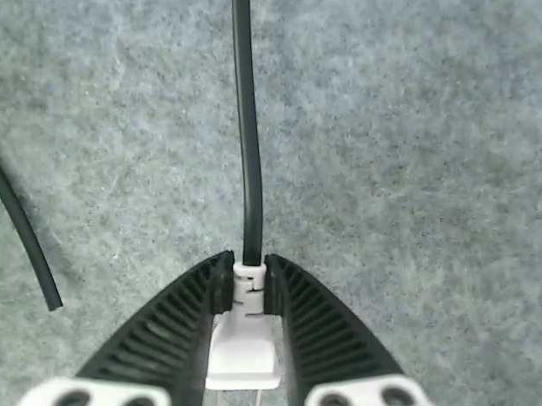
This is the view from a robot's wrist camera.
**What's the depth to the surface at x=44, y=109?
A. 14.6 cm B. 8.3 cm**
A. 14.6 cm

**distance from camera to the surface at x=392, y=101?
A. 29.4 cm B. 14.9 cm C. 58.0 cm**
B. 14.9 cm

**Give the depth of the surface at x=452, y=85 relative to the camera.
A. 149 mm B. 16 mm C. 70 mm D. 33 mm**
A. 149 mm

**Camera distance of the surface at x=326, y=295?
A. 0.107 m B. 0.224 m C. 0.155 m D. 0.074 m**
A. 0.107 m

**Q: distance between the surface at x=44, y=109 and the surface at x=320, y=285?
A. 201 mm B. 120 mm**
B. 120 mm

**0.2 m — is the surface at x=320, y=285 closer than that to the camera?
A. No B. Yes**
B. Yes

